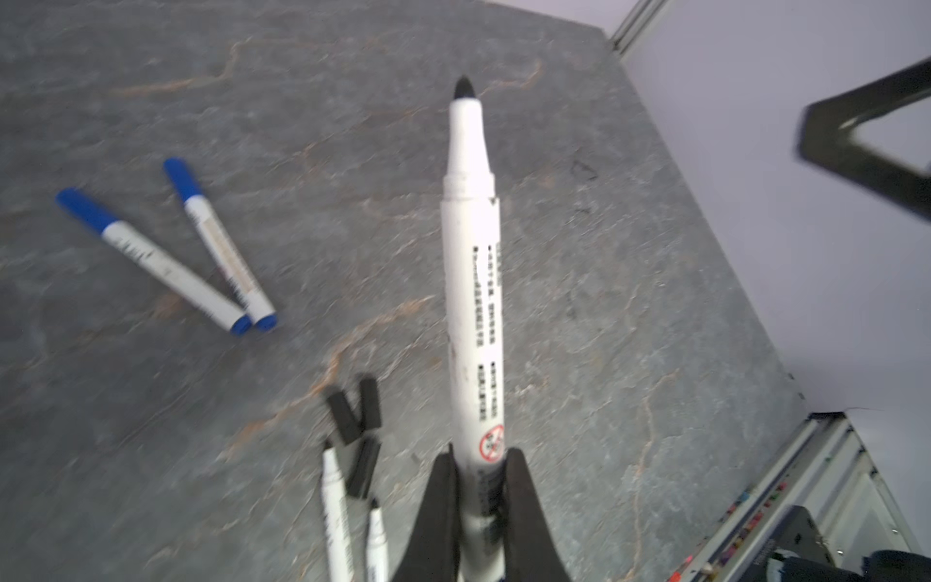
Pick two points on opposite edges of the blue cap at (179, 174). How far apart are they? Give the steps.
Physical size ≈ 3.2 cm
Opposite edges: (170, 158), (192, 196)
Size in the image = √((192 − 170)² + (196 − 158)²) = 44 px
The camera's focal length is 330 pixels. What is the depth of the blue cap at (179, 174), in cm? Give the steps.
Distance from the camera = focal length × physical size / size in the image = 330 × 3.2 / 44 = 24.0 cm
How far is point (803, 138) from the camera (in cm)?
11.2
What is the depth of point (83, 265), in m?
0.21
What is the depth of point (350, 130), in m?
0.33
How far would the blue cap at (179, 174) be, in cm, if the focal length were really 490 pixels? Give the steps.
Distance from the camera = focal length × physical size / size in the image = 490 × 3.2 / 44 = 35.6 cm
